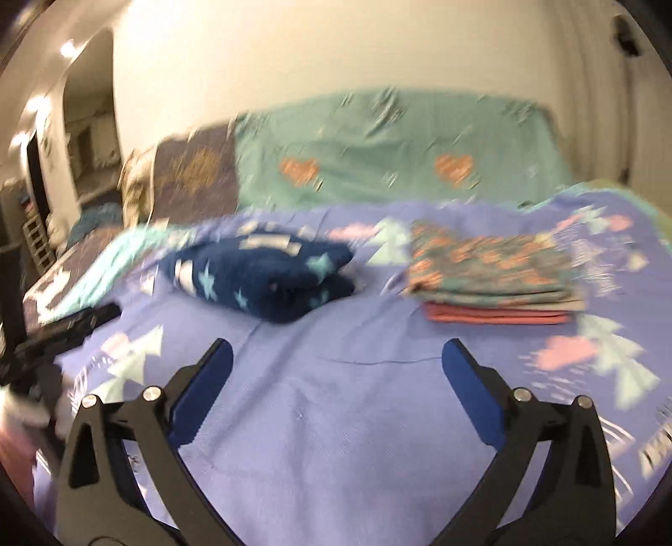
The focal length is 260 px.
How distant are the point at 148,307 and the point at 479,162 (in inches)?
42.98

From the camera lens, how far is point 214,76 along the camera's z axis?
92.6 cm

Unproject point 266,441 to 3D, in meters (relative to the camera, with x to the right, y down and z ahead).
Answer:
(-0.057, 0.144, 0.172)

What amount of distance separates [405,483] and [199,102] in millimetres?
1513

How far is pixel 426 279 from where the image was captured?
0.817 ft

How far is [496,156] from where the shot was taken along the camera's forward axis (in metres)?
0.793

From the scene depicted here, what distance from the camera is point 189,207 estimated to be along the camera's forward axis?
3.298 ft

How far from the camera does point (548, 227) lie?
48.8 centimetres

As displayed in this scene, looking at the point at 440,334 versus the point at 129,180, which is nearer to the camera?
the point at 440,334

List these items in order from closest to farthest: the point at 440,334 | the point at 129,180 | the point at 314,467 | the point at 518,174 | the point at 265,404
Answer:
the point at 314,467 → the point at 265,404 → the point at 440,334 → the point at 518,174 → the point at 129,180

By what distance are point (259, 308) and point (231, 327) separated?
0.174 ft

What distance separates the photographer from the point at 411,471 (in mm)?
139

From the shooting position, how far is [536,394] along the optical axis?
0.159 meters

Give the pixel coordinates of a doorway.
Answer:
(88, 126)

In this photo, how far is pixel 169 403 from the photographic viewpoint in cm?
6.0

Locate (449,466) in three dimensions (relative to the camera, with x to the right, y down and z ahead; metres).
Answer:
(0.084, 0.149, 0.135)

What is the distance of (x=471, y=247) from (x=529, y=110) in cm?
102.4

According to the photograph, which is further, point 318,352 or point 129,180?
point 129,180

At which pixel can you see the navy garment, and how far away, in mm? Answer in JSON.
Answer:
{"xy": [269, 277], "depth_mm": 299}
